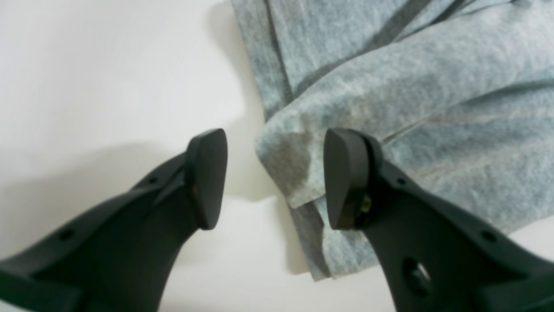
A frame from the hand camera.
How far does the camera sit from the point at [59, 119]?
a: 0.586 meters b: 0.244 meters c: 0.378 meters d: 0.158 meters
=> d
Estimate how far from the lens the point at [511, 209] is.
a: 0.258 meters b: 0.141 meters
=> b
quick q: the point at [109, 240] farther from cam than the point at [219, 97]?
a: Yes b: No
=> b
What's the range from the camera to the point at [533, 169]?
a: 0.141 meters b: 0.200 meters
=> a
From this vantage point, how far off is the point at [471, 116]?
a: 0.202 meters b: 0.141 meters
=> b
